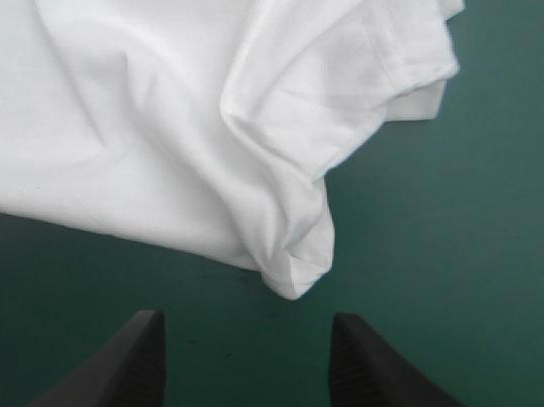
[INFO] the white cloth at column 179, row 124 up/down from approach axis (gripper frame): Up: 0.03 m.
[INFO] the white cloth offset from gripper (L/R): Left: 0.03 m.
